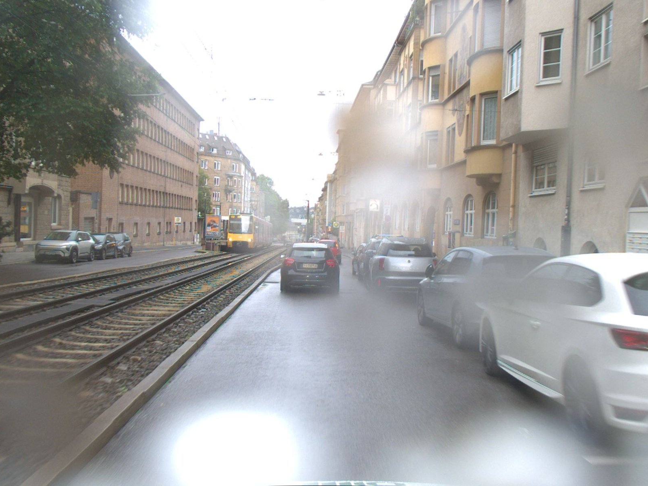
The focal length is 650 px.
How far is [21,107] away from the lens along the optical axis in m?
22.2

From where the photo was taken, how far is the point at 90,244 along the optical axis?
34630 mm

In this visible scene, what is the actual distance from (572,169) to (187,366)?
12.4m

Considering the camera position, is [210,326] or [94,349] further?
[210,326]

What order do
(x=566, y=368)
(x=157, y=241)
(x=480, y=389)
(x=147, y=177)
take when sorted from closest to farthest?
(x=566, y=368) < (x=480, y=389) < (x=147, y=177) < (x=157, y=241)

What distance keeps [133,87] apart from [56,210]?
884 inches

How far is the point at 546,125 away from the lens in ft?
57.0

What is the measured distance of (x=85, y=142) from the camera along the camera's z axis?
26618mm

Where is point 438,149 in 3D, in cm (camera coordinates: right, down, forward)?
(580, -452, 3324)

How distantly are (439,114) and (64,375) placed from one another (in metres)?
28.3

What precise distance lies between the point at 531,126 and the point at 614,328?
13.6 metres

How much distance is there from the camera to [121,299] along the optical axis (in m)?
15.6

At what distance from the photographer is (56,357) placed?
875cm

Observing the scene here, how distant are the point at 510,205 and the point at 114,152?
15.5 meters

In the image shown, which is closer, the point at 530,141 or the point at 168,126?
the point at 530,141

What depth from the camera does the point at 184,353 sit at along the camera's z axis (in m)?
8.12

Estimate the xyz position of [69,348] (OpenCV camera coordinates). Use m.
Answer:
(-3.64, 1.44, 9.33)

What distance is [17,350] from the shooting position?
8588 millimetres

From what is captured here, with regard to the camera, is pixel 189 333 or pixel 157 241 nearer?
pixel 189 333

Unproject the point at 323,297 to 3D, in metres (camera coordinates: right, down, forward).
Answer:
(-0.01, 1.40, 17.71)

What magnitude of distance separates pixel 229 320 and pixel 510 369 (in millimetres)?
6467

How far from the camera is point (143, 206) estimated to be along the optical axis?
64687 millimetres

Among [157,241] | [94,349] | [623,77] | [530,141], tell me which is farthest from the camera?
[157,241]
